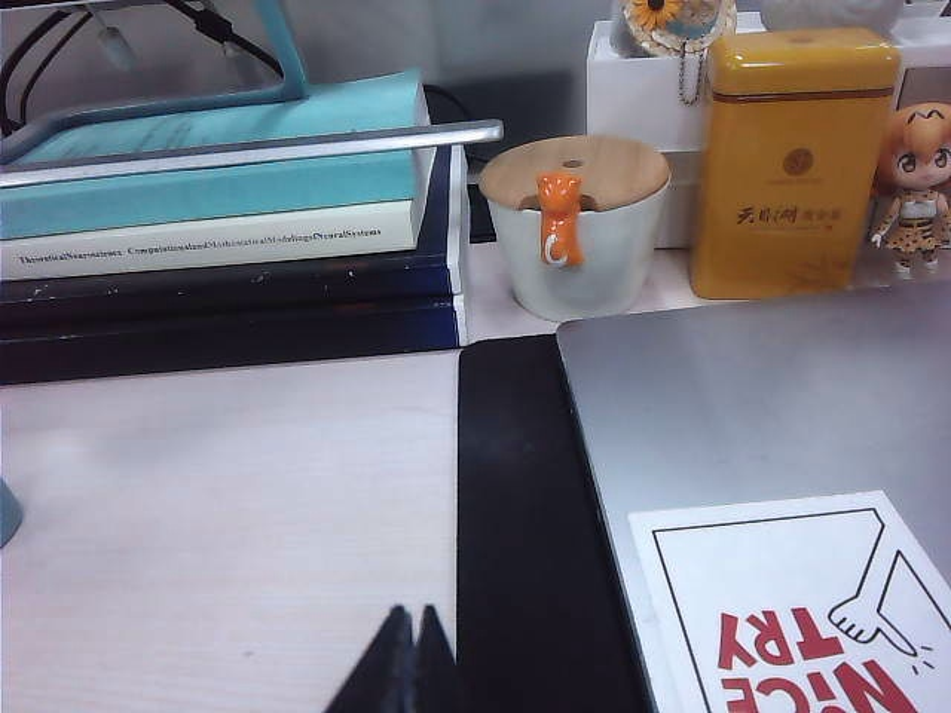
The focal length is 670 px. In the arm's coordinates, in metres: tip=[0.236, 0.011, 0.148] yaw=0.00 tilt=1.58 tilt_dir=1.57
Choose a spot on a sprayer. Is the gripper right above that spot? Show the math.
Sprayer: at (6, 513)
Going straight down, the gripper lands: below the picture
Offset right in the picture: about -0.214 m
Offset up in the picture: about 0.148 m
Picture right, in the arm's axes = (cos(yaw), sin(yaw)) = (cos(0.00), sin(0.00)) = (1.000, 0.000)
Picture up, in the arm's axes = (-sin(yaw), cos(yaw)) = (0.000, 1.000)
Move = offset right * picture right + offset up * picture up = -0.214 * (1.000, 0.000) + 0.148 * (0.000, 1.000) = (-0.214, 0.148) m
New position = tip + move = (0.236, 0.011) + (-0.214, 0.148) = (0.022, 0.159) m
Length of the move = sqrt((-0.214)^2 + 0.148^2) = 0.260 m
Lined up (within 0.02 m)? 0.260 >= 0.02, so no
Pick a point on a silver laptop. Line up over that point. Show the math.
Silver laptop: at (743, 401)
Going straight down, the gripper lands: below the picture
Offset right in the picture: about 0.109 m
Offset up in the picture: about 0.186 m
Picture right, in the arm's axes = (cos(yaw), sin(yaw)) = (cos(0.00), sin(0.00)) = (1.000, 0.000)
Picture up, in the arm's axes = (-sin(yaw), cos(yaw)) = (0.000, 1.000)
Move = offset right * picture right + offset up * picture up = 0.109 * (1.000, 0.000) + 0.186 * (0.000, 1.000) = (0.109, 0.186) m
New position = tip + move = (0.236, 0.011) + (0.109, 0.186) = (0.345, 0.197) m
Length of the move = sqrt(0.109^2 + 0.186^2) = 0.216 m
Already lined up (within 0.02 m)? 0.216 >= 0.02, so no
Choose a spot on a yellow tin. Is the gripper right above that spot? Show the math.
Yellow tin: at (797, 156)
Going straight down, the gripper lands: below the picture
Offset right in the picture: about 0.154 m
Offset up in the picture: about 0.276 m
Picture right, in the arm's axes = (cos(yaw), sin(yaw)) = (cos(0.00), sin(0.00)) = (1.000, 0.000)
Picture up, in the arm's axes = (-sin(yaw), cos(yaw)) = (0.000, 1.000)
Move = offset right * picture right + offset up * picture up = 0.154 * (1.000, 0.000) + 0.276 * (0.000, 1.000) = (0.154, 0.276) m
New position = tip + move = (0.236, 0.011) + (0.154, 0.276) = (0.390, 0.287) m
Length of the move = sqrt(0.154^2 + 0.276^2) = 0.316 m
Lined up (within 0.02 m)? 0.316 >= 0.02, so no
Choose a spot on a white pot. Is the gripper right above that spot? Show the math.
White pot: at (572, 230)
Going straight down, the gripper lands: below the picture
Offset right in the picture: about 0.043 m
Offset up in the picture: about 0.260 m
Picture right, in the arm's axes = (cos(yaw), sin(yaw)) = (cos(0.00), sin(0.00)) = (1.000, 0.000)
Picture up, in the arm's axes = (-sin(yaw), cos(yaw)) = (0.000, 1.000)
Move = offset right * picture right + offset up * picture up = 0.043 * (1.000, 0.000) + 0.260 * (0.000, 1.000) = (0.043, 0.260) m
New position = tip + move = (0.236, 0.011) + (0.043, 0.260) = (0.279, 0.271) m
Length of the move = sqrt(0.043^2 + 0.260^2) = 0.264 m
Lined up (within 0.02 m)? 0.264 >= 0.02, so no
